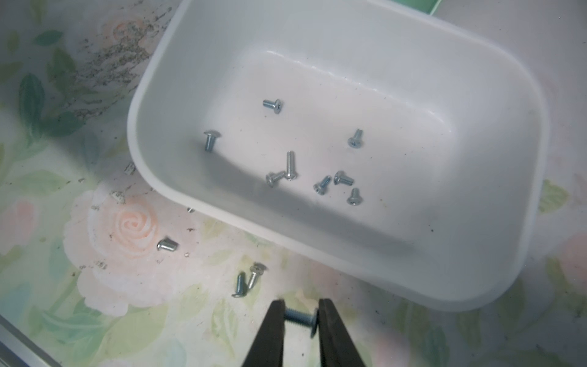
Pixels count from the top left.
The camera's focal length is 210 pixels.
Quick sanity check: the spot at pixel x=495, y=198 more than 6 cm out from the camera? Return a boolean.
True
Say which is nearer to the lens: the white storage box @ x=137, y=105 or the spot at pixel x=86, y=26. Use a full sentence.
Between the spot at pixel x=86, y=26 and the white storage box @ x=137, y=105, the nearer to the camera turns out to be the white storage box @ x=137, y=105.
